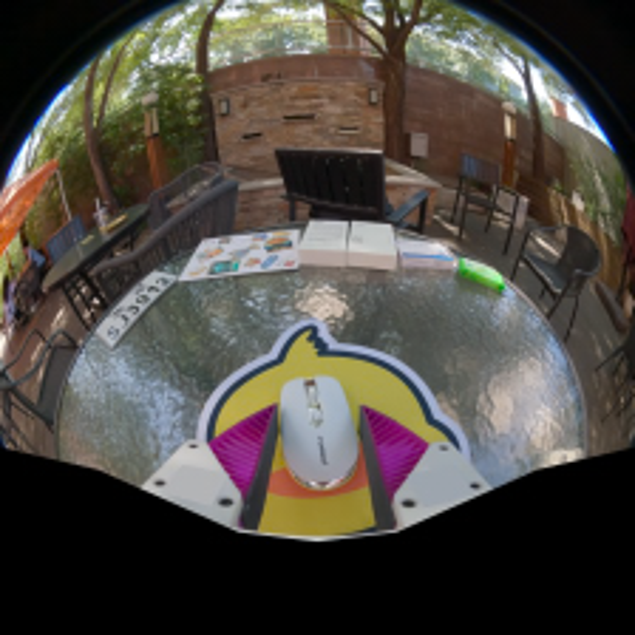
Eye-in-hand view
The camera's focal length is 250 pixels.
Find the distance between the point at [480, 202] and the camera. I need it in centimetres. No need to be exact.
175 centimetres.
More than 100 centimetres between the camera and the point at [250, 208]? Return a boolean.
true
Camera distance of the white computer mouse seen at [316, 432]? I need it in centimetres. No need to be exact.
It's 17 centimetres away.
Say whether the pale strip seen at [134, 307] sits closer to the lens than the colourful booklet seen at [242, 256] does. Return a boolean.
true
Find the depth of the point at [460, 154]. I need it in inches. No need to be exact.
Estimated at 127 inches.
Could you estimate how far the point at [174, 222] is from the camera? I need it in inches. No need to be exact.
That's 21 inches.
